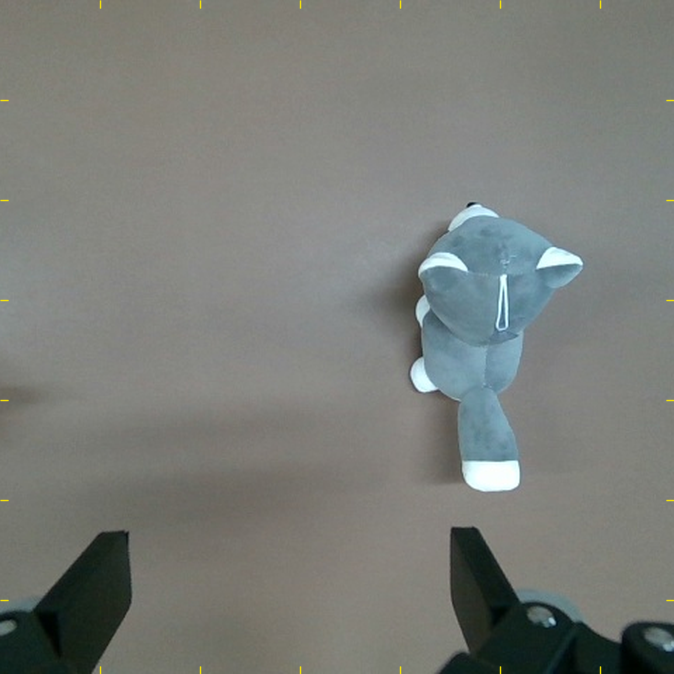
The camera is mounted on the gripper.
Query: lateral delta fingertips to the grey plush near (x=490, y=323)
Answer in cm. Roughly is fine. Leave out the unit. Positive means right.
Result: 16
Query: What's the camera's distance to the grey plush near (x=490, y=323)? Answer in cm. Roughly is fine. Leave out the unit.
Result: 48
